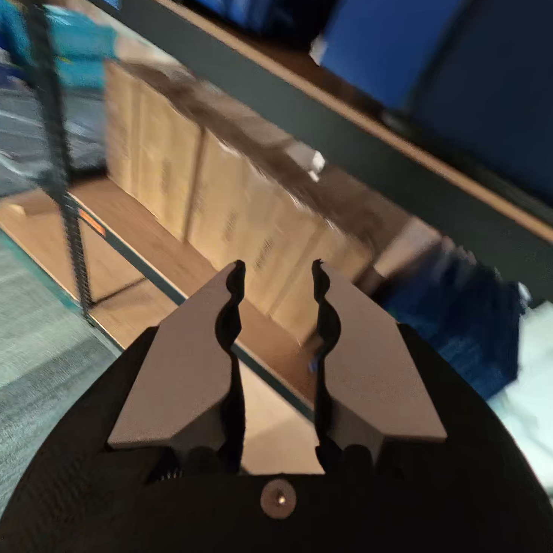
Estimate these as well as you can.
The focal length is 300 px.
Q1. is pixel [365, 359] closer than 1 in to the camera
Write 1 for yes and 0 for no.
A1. 0

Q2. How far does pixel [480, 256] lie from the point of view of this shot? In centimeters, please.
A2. About 33.2 cm.

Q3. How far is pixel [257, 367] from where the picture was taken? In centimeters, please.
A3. About 69.4 cm from the camera.

